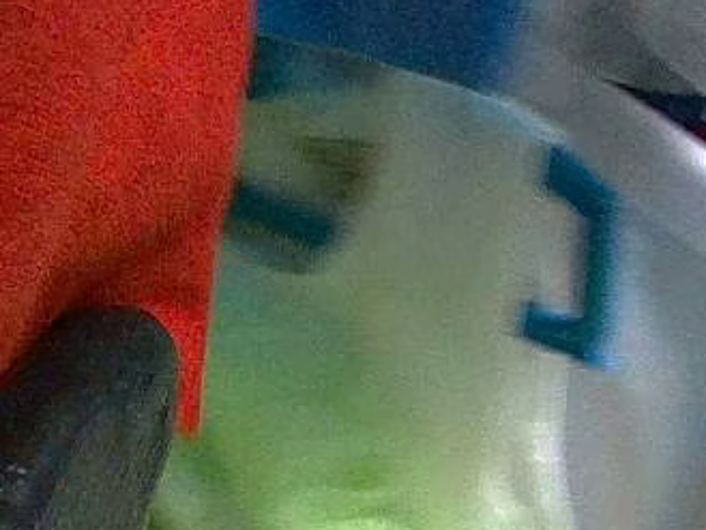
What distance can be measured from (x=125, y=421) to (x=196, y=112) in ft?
0.121

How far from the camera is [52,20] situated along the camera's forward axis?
0.225 feet

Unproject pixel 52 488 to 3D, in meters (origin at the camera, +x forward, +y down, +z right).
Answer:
(0.065, 0.017, -0.022)

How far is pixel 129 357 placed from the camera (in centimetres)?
8.2

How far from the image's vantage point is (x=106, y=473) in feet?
0.245

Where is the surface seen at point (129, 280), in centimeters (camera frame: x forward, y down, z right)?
(9.6, 0.2, -2.4)

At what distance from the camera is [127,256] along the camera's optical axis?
9.5 centimetres

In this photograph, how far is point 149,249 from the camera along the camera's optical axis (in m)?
0.098

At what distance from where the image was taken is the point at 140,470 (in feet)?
0.278

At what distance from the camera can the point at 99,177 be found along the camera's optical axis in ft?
0.279

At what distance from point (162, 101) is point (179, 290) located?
0.91 inches

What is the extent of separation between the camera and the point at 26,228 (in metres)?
0.071

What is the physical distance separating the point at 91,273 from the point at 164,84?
0.068 ft

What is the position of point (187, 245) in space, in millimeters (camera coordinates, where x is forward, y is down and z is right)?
(104, -2, -19)

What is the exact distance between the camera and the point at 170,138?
9.5cm

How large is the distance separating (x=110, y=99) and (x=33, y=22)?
0.047 feet

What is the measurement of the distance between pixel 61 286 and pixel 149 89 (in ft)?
0.070
